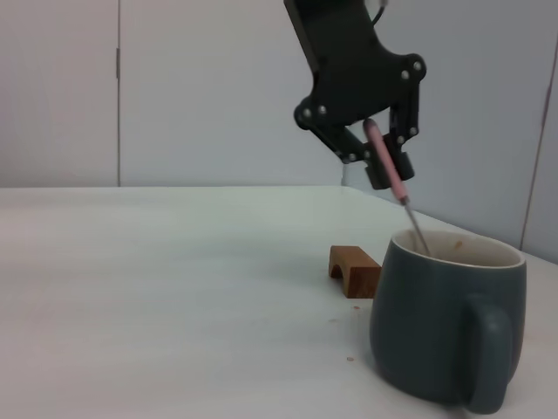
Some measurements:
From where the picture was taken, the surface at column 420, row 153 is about 813 mm away.
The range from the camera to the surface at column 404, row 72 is 331 mm.
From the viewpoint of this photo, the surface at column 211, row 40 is 829 mm away.
